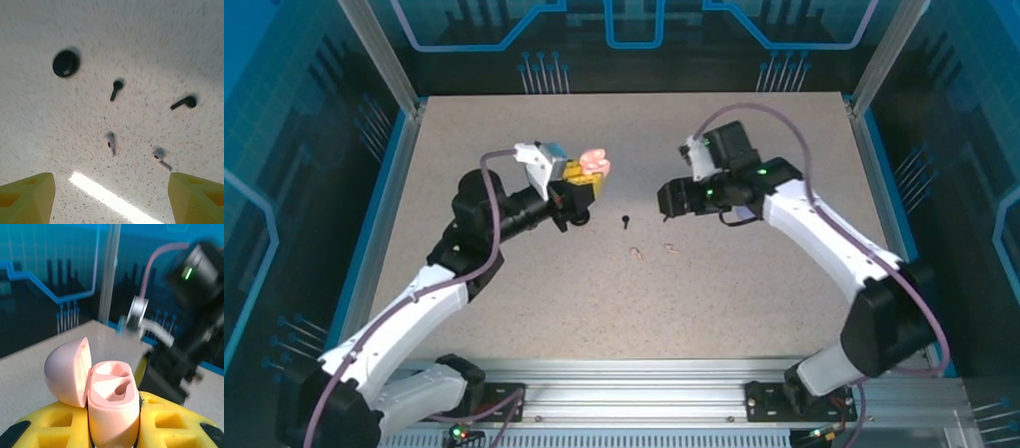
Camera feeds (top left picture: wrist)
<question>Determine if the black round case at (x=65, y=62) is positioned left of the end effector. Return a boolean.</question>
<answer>True</answer>
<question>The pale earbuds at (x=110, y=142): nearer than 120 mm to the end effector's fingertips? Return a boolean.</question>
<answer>False</answer>
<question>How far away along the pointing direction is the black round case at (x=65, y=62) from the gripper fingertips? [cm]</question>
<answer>Approximately 24.2 cm</answer>
